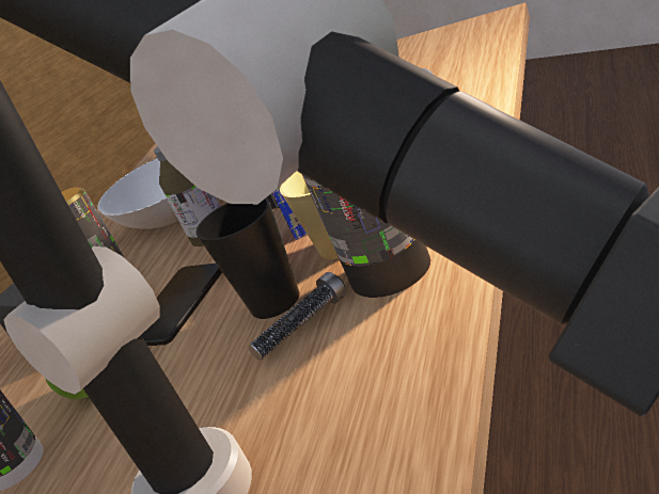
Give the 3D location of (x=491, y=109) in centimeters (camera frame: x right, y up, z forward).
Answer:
(5.4, 4.6, 26.7)

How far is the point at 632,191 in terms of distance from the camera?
0.803 feet

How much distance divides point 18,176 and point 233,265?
339 millimetres

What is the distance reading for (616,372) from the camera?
218mm

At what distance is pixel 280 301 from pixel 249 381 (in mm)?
104

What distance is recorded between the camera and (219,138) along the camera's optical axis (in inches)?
11.24

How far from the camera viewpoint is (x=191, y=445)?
60.8 cm

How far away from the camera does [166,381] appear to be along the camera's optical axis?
59.5 centimetres

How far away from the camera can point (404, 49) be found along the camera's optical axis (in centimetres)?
142.5

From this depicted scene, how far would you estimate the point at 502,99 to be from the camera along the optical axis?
1088 mm

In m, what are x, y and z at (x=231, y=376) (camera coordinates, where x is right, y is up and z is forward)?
(-0.096, -0.126, 0.779)

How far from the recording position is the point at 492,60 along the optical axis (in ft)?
4.01

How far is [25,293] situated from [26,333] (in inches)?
1.14

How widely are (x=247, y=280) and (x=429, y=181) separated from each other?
56.8 cm

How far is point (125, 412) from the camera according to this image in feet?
1.88

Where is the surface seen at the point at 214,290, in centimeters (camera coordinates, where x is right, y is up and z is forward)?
(-13.5, -5.1, 93.6)
